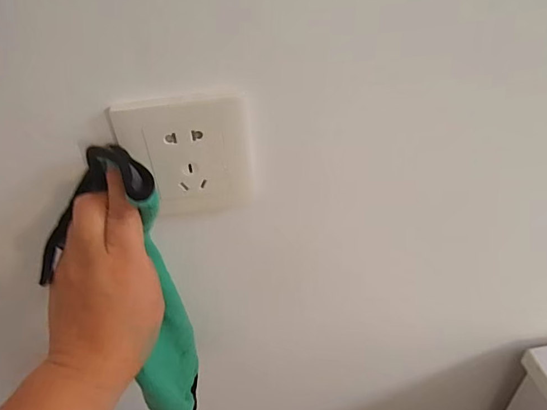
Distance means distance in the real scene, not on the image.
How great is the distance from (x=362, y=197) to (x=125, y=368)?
533 millimetres

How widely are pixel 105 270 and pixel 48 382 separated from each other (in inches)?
2.80

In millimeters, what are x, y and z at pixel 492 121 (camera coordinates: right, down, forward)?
(301, -116, 617)

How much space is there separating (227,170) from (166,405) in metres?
0.21

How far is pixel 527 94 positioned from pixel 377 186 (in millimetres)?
235

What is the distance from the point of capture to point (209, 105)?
0.27m

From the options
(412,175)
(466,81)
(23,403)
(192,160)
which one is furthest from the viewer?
(412,175)

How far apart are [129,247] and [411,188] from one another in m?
0.53

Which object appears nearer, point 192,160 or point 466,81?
point 192,160

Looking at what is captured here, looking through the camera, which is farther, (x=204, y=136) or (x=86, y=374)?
(x=204, y=136)

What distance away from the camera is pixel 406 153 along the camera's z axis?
684 mm

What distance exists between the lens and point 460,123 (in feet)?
2.09

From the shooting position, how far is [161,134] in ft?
0.90

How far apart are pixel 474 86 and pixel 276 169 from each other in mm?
314

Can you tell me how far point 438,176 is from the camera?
0.67 meters

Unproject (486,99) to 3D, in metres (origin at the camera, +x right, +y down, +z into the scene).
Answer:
(0.293, -0.147, 0.616)

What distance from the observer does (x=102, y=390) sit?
0.25m

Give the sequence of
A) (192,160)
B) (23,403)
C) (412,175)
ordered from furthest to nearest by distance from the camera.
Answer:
(412,175), (192,160), (23,403)

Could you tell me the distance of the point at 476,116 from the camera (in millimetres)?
626

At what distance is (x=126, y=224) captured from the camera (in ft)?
0.87

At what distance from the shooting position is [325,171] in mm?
730

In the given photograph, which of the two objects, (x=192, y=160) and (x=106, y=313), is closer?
(x=106, y=313)

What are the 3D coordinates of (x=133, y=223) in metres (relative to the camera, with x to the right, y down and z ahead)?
(-0.090, 0.012, 0.269)
